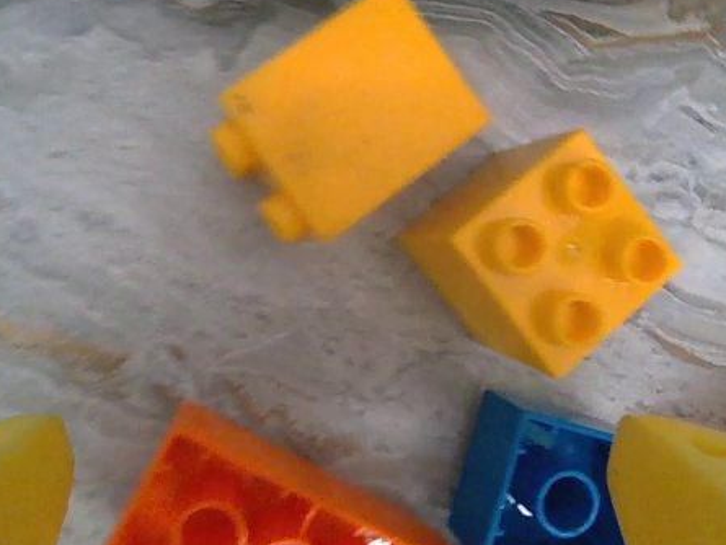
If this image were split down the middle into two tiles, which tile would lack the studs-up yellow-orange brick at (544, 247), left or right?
left
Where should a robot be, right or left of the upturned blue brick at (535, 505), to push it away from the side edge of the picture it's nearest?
right
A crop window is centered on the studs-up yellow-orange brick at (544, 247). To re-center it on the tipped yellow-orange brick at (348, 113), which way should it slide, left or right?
left
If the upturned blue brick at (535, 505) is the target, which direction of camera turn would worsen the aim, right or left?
left
